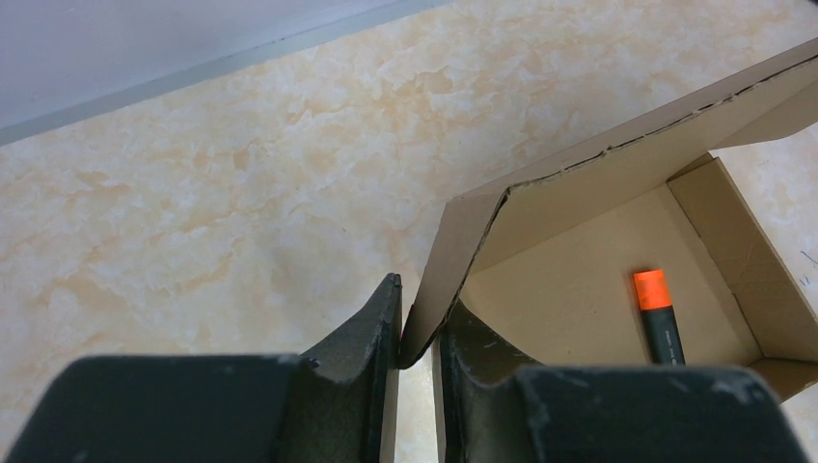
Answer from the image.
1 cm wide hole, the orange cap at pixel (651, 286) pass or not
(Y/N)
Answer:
N
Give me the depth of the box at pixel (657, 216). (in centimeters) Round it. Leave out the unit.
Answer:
39
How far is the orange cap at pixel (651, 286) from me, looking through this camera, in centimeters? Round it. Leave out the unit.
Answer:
36
